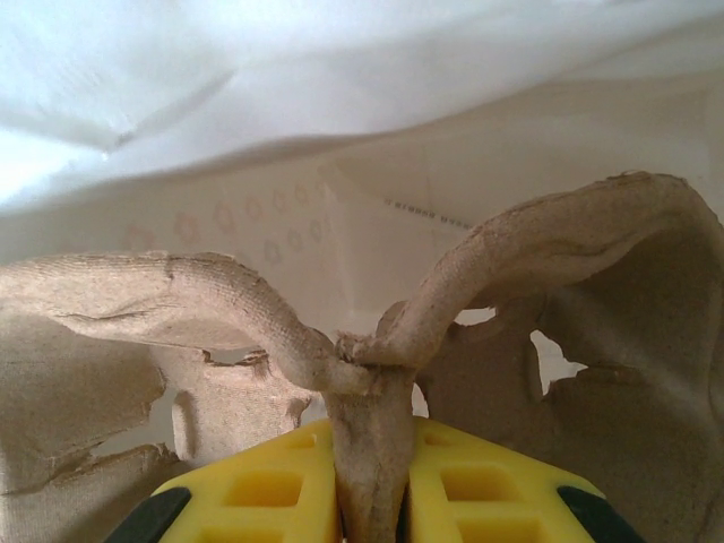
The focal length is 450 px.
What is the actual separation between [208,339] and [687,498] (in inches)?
4.85

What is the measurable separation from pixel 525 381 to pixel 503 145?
0.201 meters

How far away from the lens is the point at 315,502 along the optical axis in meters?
0.060

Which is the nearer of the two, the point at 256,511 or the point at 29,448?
the point at 256,511

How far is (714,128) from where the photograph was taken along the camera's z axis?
0.793ft

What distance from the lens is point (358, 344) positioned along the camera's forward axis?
70 millimetres

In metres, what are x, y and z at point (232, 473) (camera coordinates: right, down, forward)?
(-0.020, 0.030, 0.068)

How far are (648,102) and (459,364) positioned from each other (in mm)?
234

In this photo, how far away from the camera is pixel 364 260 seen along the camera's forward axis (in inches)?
12.65

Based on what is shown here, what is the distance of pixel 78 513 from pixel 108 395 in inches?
1.25

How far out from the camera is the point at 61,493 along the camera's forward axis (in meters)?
0.116

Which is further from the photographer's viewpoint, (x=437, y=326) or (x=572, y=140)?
(x=572, y=140)

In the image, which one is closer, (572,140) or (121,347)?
(121,347)

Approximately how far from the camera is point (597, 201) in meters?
0.079

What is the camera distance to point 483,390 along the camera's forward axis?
112 millimetres

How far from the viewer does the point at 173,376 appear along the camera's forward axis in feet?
0.415

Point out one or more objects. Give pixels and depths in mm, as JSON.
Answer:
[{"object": "brown pulp cup carrier", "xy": [498, 260], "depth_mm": 74}]

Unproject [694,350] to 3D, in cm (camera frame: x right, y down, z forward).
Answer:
(7.9, 1.7, 10.5)
